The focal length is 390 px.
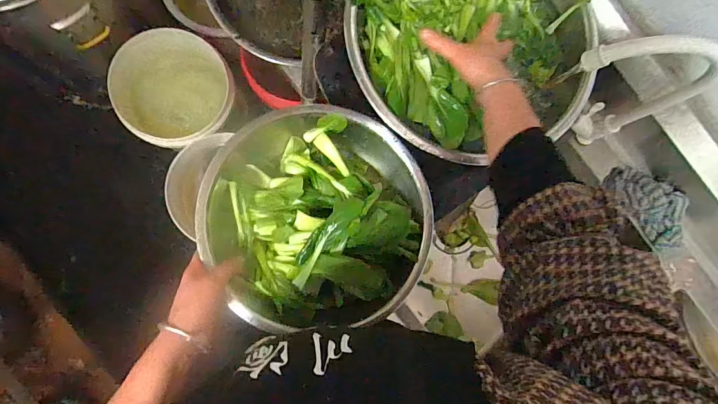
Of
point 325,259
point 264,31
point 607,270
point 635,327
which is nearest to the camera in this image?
point 635,327

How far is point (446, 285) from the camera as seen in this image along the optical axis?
2.789 feet

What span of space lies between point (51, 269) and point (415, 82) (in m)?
1.22

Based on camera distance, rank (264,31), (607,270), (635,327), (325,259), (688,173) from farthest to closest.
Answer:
(264,31) > (688,173) > (325,259) > (607,270) > (635,327)

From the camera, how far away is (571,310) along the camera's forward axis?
0.29 m

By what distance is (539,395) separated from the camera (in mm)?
224

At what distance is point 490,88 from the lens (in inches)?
18.76

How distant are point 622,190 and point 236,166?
0.67 m

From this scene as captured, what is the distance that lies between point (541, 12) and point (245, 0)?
592 millimetres

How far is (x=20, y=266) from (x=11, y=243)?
0.07 meters

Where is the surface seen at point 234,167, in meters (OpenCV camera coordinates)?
(-0.178, -0.049, 0.554)

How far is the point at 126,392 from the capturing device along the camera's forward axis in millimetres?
402

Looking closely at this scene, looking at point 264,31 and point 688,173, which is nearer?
point 688,173

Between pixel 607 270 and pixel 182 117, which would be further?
pixel 182 117

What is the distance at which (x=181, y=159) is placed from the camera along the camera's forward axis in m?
1.01

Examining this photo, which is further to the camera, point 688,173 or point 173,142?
point 173,142

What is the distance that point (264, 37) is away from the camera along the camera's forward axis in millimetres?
861

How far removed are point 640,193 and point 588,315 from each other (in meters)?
0.54

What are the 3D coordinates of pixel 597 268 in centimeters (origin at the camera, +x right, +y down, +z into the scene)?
(18.7, 5.2, 30.5)

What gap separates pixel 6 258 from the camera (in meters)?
1.08

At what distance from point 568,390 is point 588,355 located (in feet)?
0.16

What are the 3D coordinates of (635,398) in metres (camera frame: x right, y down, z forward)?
(0.161, 0.114, 0.226)

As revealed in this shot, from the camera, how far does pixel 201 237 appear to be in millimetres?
508
